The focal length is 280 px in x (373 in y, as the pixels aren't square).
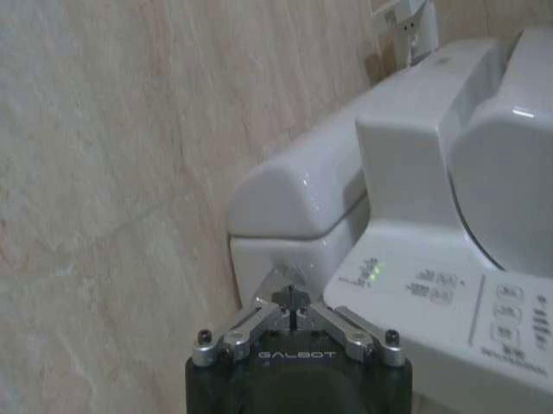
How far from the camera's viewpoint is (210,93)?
1.192 ft

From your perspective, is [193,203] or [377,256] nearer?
[377,256]

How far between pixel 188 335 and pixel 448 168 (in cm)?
28.4

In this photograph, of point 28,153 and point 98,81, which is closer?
point 28,153

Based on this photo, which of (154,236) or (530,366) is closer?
(530,366)

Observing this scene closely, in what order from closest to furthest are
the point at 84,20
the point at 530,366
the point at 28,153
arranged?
the point at 530,366, the point at 28,153, the point at 84,20

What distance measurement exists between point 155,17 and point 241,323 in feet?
0.989

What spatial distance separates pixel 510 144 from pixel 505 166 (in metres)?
0.012

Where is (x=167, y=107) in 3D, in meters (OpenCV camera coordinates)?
(-0.132, -0.092, 0.320)

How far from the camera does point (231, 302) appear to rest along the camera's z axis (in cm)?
35.6

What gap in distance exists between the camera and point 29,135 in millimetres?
232

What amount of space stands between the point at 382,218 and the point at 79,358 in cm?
29.1

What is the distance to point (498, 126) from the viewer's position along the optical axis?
0.633ft

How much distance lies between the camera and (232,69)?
39.4 cm

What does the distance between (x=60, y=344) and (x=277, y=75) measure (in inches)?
15.20

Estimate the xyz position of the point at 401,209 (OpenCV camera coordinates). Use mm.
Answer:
(111, -3, 256)

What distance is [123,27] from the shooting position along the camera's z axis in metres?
0.293

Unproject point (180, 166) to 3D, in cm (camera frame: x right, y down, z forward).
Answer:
(-11.8, -4.1, 32.4)

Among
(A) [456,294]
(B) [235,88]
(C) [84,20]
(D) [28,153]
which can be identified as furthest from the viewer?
(B) [235,88]

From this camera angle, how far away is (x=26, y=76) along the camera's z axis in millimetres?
234

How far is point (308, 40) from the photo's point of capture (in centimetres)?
53.2

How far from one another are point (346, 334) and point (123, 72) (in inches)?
11.60

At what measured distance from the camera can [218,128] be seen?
0.367 meters
